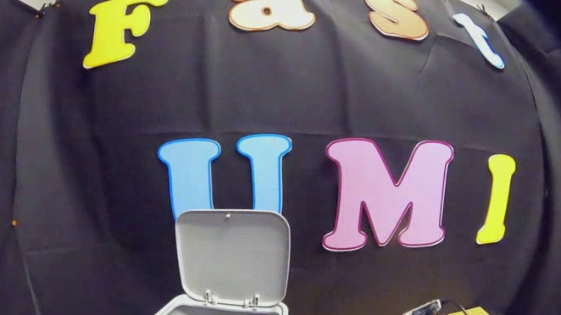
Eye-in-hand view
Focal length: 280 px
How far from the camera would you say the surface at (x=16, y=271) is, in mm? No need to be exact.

425

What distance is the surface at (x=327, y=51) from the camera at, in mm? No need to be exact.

678

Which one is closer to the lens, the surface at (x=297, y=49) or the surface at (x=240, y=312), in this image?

surface at (x=240, y=312)

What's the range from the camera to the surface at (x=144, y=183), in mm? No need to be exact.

647

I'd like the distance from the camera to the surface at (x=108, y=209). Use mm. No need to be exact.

648

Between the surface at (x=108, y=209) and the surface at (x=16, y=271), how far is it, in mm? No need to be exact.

378

